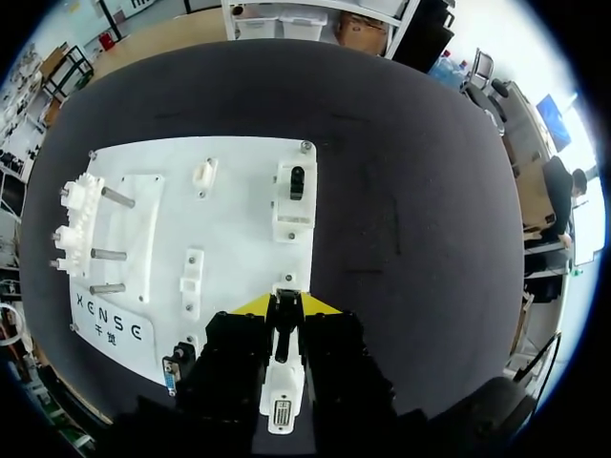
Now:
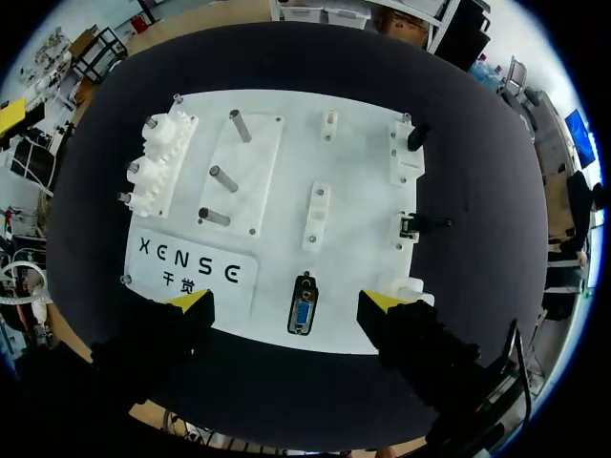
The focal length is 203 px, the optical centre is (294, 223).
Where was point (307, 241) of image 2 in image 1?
[185, 310]
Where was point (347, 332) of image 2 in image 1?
hidden
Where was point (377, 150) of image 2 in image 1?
[260, 198]
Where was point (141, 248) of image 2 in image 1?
[78, 302]
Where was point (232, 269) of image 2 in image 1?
[135, 328]
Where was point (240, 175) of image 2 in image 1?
[128, 243]
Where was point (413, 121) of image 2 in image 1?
[322, 148]
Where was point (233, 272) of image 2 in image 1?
[136, 331]
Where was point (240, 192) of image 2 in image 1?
[129, 260]
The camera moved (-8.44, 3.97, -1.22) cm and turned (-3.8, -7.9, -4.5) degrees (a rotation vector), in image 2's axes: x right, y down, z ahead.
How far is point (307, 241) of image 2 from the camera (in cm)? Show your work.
In image 1: (185, 310)
Lens distortion: too large to triangulate
Depth ≈ 16.7 cm
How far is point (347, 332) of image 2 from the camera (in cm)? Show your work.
In image 1: hidden, so can't triangulate
Depth ≈ 15.7 cm
